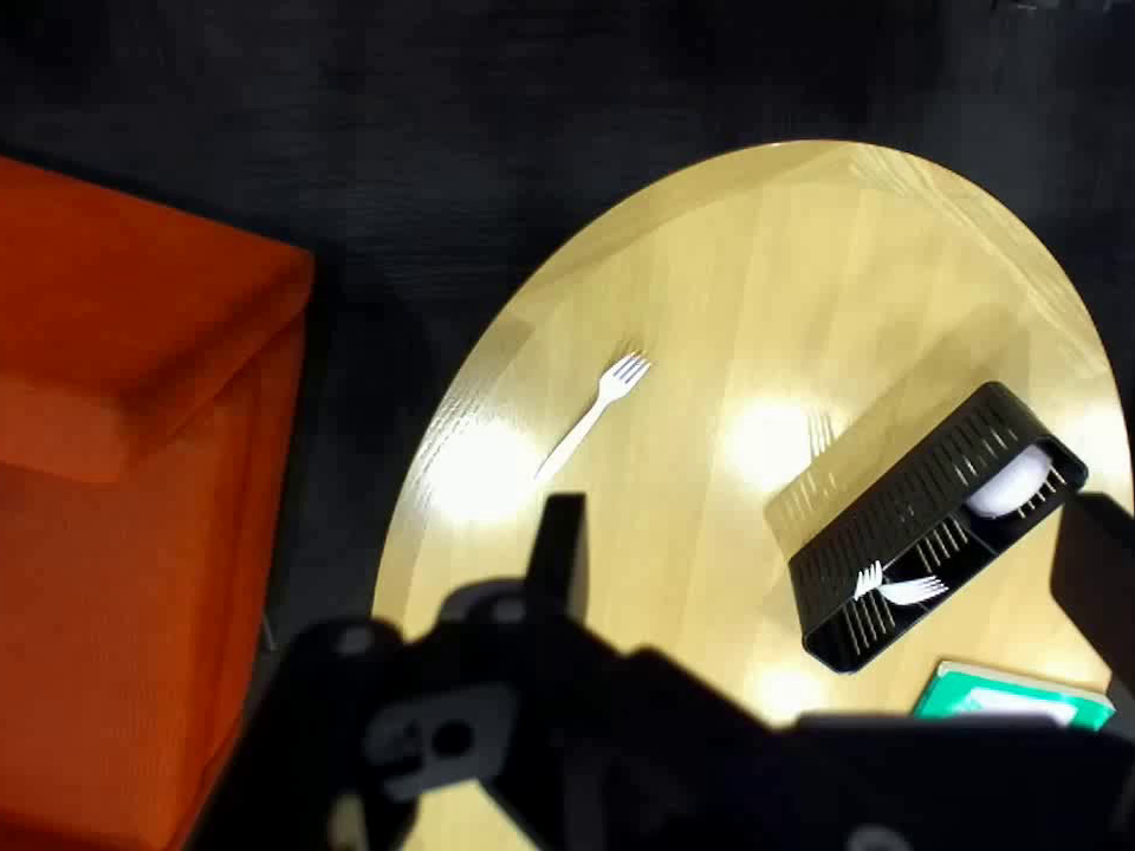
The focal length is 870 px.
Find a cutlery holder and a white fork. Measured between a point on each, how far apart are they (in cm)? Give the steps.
Cutlery holder: pixel (909, 524), depth ≈ 69.0 cm
White fork: pixel (620, 376), depth ≈ 71.8 cm
Difference across the image ≈ 26.0 cm
Depth difference = 71.8 - 69.0 = 2.8 cm
Distance = √(difference across the image² + depth difference²) = √(26.0² + 2.8²) = 26.2 cm
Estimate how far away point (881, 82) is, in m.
1.142
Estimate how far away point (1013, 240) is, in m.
0.686
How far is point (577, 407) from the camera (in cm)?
73.3
